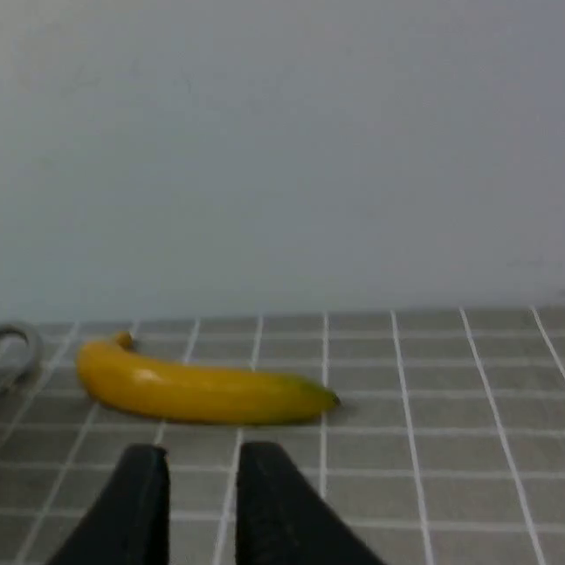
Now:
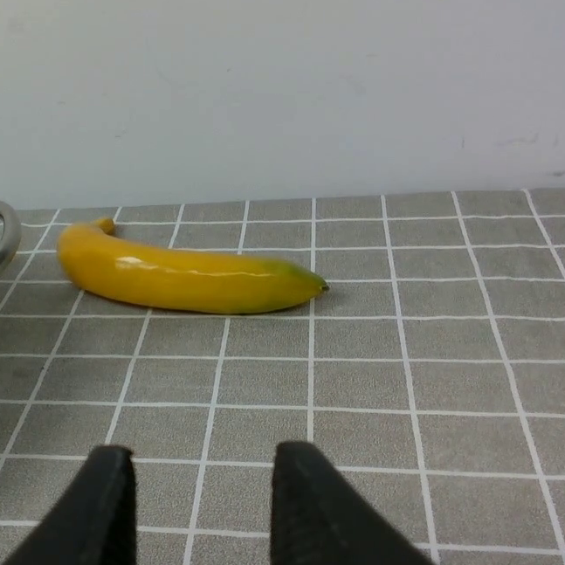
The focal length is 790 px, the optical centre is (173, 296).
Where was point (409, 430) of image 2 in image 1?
[421, 542]
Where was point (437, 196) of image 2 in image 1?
[446, 313]
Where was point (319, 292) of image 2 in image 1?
[330, 405]
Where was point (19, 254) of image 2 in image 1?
[39, 367]
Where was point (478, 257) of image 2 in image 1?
[487, 373]
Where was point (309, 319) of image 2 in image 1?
[321, 431]
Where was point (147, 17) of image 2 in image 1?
[162, 147]
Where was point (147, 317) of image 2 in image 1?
[160, 428]
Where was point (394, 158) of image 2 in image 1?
[400, 275]
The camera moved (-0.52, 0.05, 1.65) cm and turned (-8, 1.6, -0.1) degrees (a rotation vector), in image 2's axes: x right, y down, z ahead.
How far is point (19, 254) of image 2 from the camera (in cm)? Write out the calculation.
Same point in image 1: (39, 367)
Lens distortion: small
With the camera's turn undone = (39, 367) rotated by (8, -1.6, 0.1) degrees = (17, 256)
Disparity in x = 17 - 19 = -2 px, too small to triangulate
Estimated depth: about 52.2 cm
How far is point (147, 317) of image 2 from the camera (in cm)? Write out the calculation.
Same point in image 1: (160, 428)
Lens distortion: small
With the camera's turn undone = (160, 428) rotated by (8, -1.6, 0.1) degrees = (138, 317)
Disparity in x = 138 - 147 = -9 px, too small to triangulate
Estimated depth: about 44.5 cm
